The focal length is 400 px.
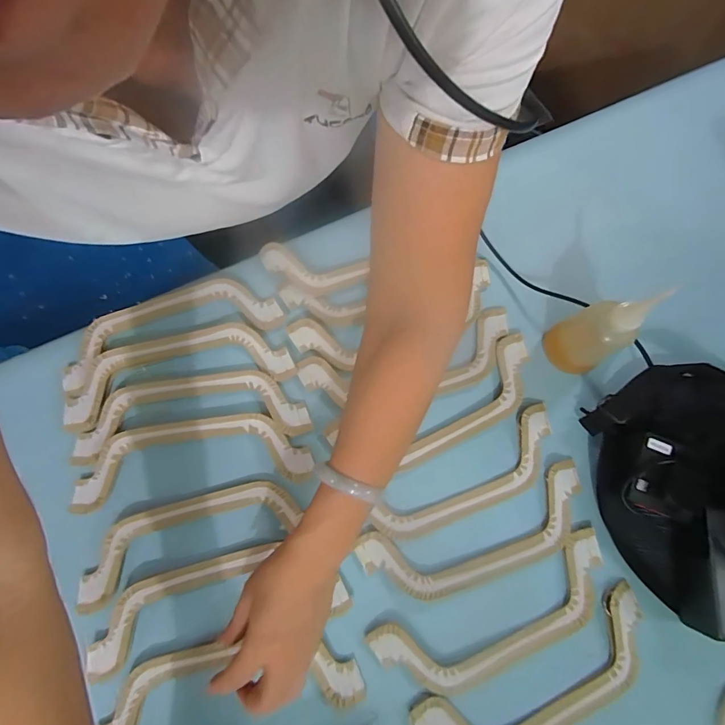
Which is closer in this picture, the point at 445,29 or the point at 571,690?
the point at 445,29

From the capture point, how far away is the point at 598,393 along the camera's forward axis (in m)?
0.493

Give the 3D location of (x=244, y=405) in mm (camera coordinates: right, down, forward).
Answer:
(-139, 51, 475)

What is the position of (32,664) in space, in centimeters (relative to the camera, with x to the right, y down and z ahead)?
(-19.8, 18.2, 24.2)

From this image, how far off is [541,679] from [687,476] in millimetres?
257

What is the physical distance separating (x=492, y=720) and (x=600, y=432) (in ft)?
1.049

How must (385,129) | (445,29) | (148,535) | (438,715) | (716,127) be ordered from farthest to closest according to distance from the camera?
(716,127)
(148,535)
(438,715)
(385,129)
(445,29)

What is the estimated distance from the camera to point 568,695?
41.2 centimetres

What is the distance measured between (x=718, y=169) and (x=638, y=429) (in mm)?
466

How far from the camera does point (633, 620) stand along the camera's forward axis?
0.421 meters

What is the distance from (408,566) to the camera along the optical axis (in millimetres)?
436

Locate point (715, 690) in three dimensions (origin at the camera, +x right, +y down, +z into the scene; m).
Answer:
(0.367, 0.342, 0.419)

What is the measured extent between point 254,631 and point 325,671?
14.8 cm

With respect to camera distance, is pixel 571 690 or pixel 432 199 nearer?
pixel 432 199

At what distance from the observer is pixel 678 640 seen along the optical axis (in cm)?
42.6

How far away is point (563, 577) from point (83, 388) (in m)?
0.581

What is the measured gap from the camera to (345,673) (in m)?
0.409

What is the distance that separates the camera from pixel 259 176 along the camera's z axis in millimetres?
261

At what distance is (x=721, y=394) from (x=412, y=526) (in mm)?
391

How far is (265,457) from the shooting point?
458 millimetres

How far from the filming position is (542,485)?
464 mm

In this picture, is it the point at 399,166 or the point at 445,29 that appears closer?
the point at 445,29

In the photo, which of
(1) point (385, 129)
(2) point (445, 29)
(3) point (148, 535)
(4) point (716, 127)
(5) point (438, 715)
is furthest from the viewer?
(4) point (716, 127)
